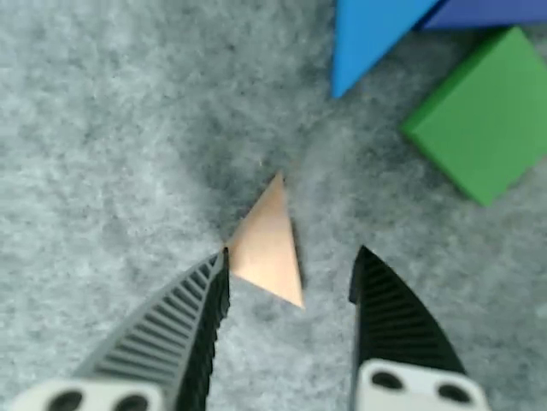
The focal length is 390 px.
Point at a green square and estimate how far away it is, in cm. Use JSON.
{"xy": [483, 116], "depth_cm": 10.2}
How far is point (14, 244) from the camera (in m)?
0.121
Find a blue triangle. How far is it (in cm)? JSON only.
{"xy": [376, 34], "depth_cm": 9.3}
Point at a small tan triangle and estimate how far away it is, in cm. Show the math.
Location: (267, 245)
Edges: (228, 249), (293, 239)
Span in pixels = √((293 - 228)² + (249 - 239)²) = 66 px
Actual span ≈ 2.1 cm
Distance from the camera = focal length × actual span / span in pixels = 390 × 2.1 / 66 = 12.4 cm
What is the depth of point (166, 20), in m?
0.098
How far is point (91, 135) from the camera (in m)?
0.108
